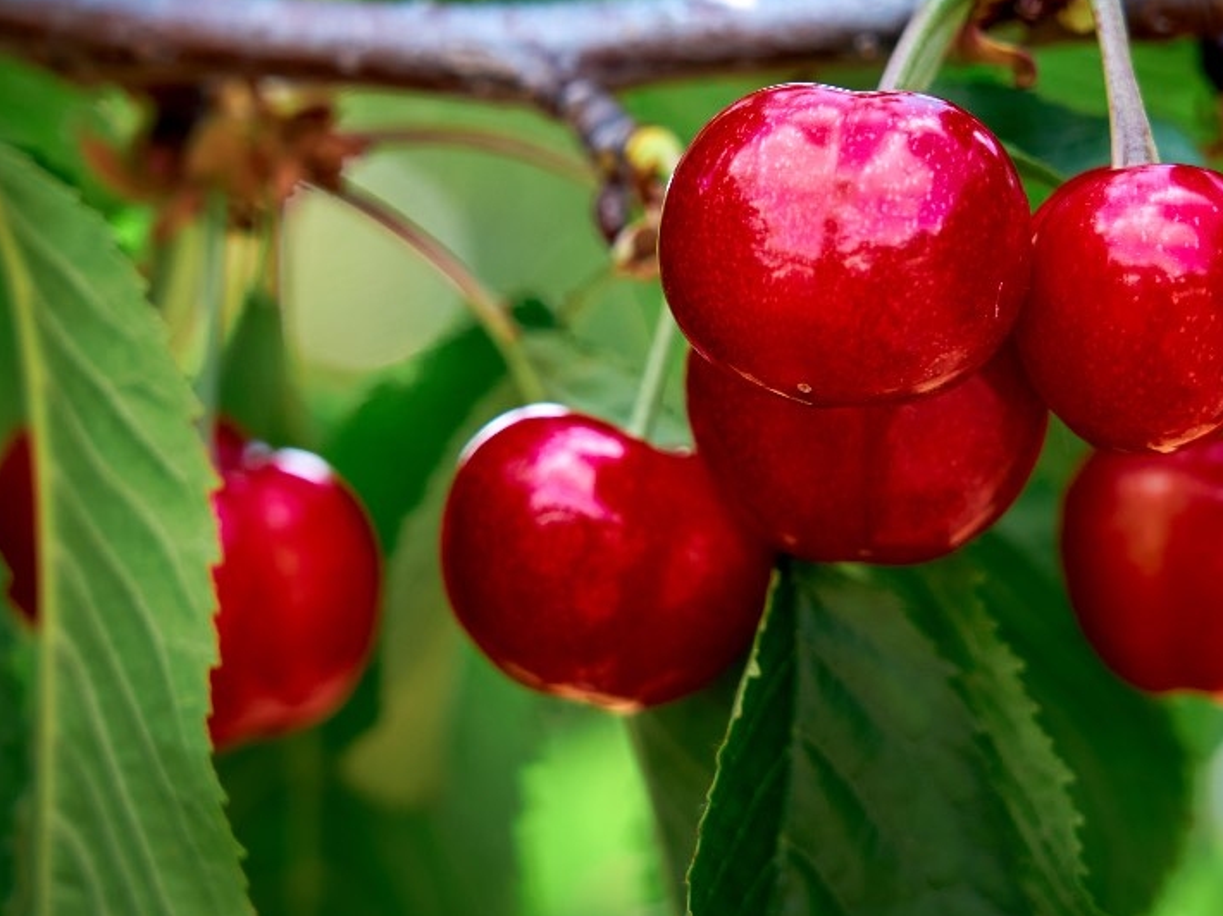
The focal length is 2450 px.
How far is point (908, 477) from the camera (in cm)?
16.7
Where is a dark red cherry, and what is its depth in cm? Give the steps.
Location: (846, 245)
Edges: (665, 231), (1027, 253)
Size in pixels = sqrt((1027 - 665)**2 + (253 - 231)**2) = 363 px
Actual size ~ 2.3 cm
Depth = focal length * actual size / size in pixels = 2450 * 2.3 / 363 = 15.5 cm
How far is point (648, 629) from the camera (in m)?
0.177
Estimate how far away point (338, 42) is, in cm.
23.6
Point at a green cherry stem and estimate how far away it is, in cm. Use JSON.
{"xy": [934, 28], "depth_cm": 17.7}
